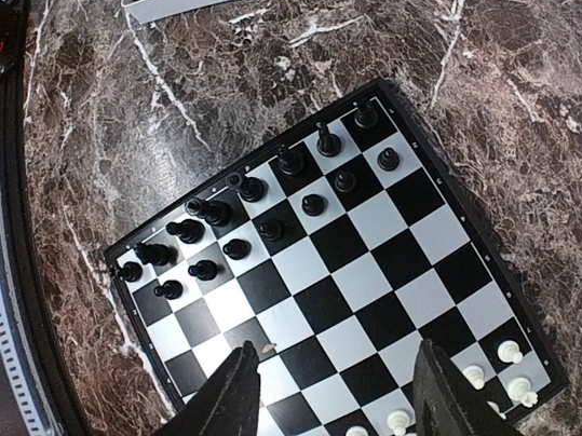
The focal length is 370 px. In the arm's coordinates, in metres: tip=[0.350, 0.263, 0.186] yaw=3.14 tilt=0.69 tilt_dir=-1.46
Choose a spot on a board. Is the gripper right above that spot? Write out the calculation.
Board: pixel (337, 301)
Where the gripper would land: (359, 306)
Gap right in the image ≈ -0.015 m
Gap up in the image ≈ 0.004 m
Image right, in the arm's axes = (cos(yaw), sin(yaw)) = (cos(3.14), sin(3.14)) = (-1.000, 0.002)
Image up, in the arm's axes = (-sin(yaw), cos(yaw)) = (-0.002, -1.000)
Move = gap right × image right + gap up × image up = -0.015 × (-1.000, 0.002) + 0.004 × (-0.002, -1.000) = (0.015, -0.004) m
Goal = tip + move = (0.350, 0.263) + (0.015, -0.004) = (0.365, 0.259) m
Distance to move = √(0.015² + (-0.004)²) = 0.016 m
Lined up (within 0.02 m)? 0.016 < 0.02, so yes
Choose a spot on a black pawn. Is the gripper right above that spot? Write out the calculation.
Black pawn: pixel (190, 230)
Where the gripper would land: (359, 306)
Gap right in the image ≈ -0.124 m
Gap up in the image ≈ 0.053 m
Image right, in the arm's axes = (cos(yaw), sin(yaw)) = (cos(3.14), sin(3.14)) = (-1.000, 0.002)
Image up, in the arm's axes = (-sin(yaw), cos(yaw)) = (-0.002, -1.000)
Move = gap right × image right + gap up × image up = -0.124 × (-1.000, 0.002) + 0.053 × (-0.002, -1.000) = (0.124, -0.053) m
Goal = tip + move = (0.350, 0.263) + (0.124, -0.053) = (0.474, 0.210) m
Distance to move = √(0.124² + (-0.053)²) = 0.135 m
Lined up (within 0.02 m)? 0.135 ≥ 0.02, so no
